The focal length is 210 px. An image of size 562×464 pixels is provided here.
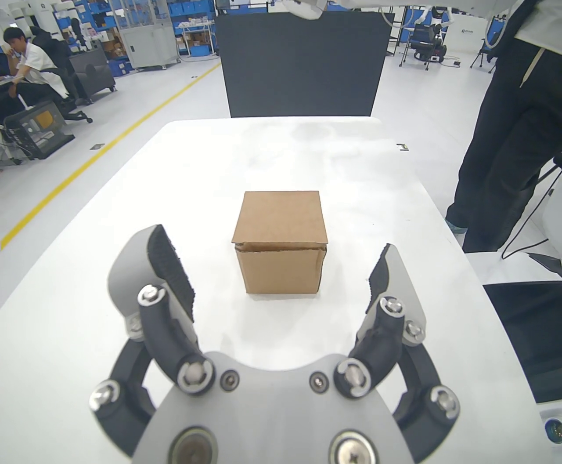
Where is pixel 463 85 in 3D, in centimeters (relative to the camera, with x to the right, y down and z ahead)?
(323.5, -255.7, 325.0)

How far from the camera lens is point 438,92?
2.94 meters

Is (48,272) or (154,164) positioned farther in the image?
(154,164)

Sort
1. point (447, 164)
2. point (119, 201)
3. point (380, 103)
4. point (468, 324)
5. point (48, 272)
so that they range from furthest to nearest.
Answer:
point (380, 103) → point (447, 164) → point (119, 201) → point (48, 272) → point (468, 324)

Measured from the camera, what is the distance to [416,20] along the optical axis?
155.53 inches

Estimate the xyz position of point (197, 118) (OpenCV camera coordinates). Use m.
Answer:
(-0.934, -1.420, 2.508)

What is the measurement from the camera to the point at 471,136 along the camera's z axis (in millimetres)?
1960

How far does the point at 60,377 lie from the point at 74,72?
4649 mm

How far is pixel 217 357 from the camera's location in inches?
2.52

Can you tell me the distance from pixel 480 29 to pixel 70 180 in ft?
28.78

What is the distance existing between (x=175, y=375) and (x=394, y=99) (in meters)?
3.71

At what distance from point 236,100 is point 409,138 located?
5.767 feet

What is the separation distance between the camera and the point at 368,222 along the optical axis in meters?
0.30

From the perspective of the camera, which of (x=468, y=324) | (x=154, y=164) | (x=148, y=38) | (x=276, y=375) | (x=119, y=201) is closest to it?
(x=276, y=375)

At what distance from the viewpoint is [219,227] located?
31.1 centimetres

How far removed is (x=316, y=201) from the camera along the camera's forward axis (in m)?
0.21

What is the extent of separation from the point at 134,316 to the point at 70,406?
20.6 centimetres

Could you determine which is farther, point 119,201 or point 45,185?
point 45,185

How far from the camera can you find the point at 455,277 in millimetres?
235

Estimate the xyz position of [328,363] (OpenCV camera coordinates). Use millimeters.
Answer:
(16, 38, 62)

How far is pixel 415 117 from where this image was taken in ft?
7.53

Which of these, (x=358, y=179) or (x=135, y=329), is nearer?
(x=135, y=329)

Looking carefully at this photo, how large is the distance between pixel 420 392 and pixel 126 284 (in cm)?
11.1
